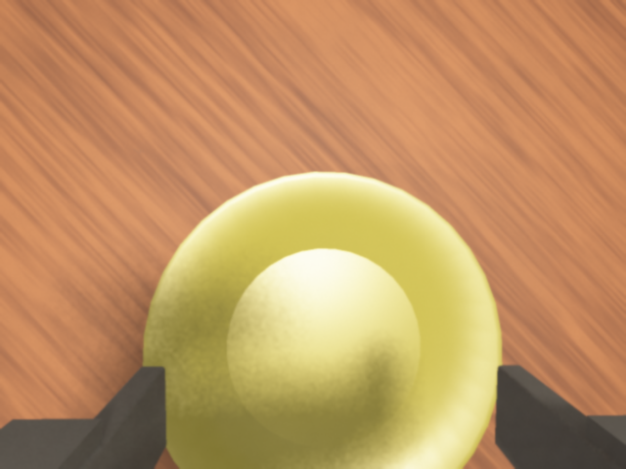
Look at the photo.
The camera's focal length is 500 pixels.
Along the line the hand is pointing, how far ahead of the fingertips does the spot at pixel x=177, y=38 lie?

Approx. 15.3 centimetres

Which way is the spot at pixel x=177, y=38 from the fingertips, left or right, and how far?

7.8 centimetres to the left

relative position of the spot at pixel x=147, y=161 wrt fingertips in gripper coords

9.3 centimetres to the left, 8.0 centimetres up, 14.2 centimetres forward

